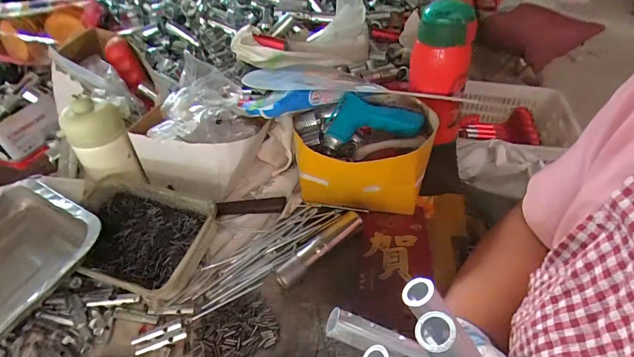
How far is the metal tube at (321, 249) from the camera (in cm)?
42.4
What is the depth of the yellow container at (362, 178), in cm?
47.6
